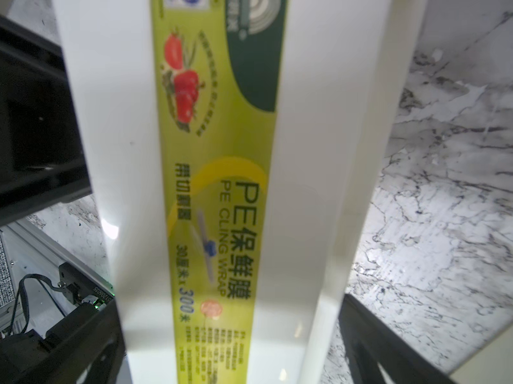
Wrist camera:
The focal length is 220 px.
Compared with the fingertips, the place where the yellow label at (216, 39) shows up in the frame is higher.
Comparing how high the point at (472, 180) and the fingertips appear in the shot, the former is higher.
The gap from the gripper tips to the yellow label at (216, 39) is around 0.09 meters.
